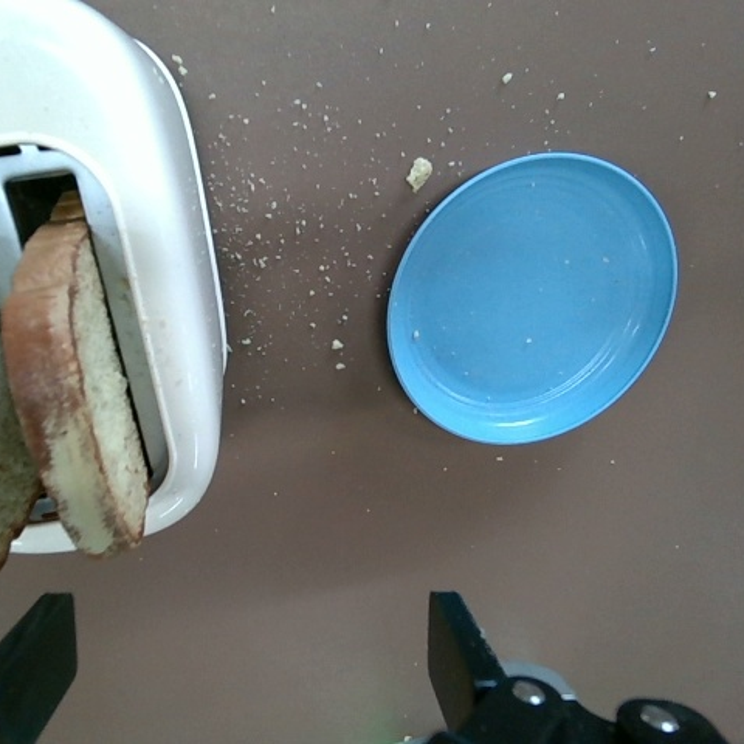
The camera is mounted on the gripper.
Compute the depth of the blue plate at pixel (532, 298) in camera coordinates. Somewhere near 411 millimeters.
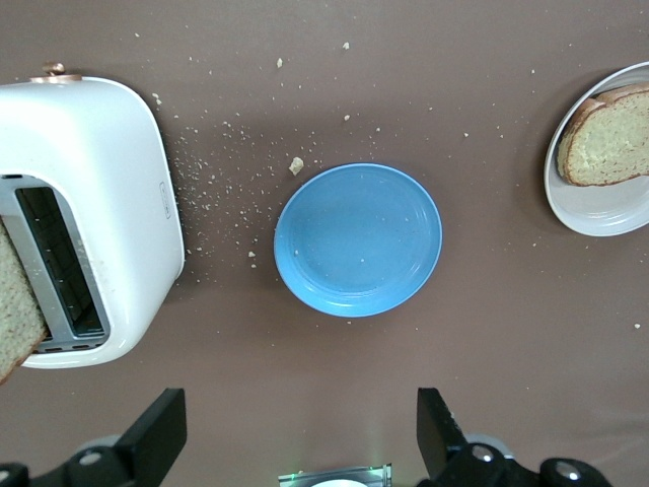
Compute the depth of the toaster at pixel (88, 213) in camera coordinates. Somewhere near 278 millimeters.
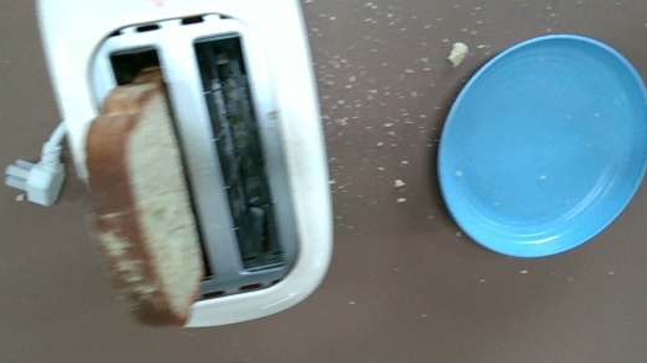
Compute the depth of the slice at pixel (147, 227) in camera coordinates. Somewhere near 190 millimeters.
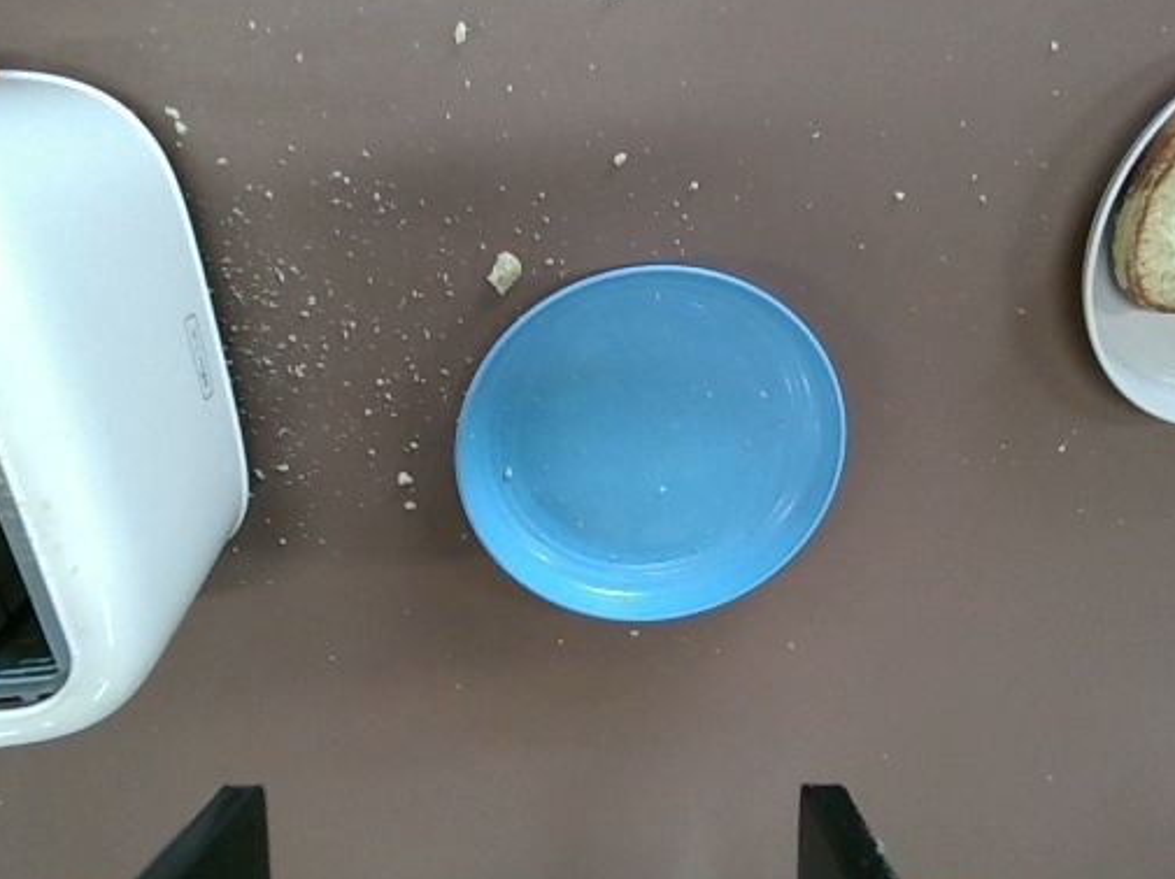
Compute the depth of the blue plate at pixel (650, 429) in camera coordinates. Somewhere near 468 millimeters.
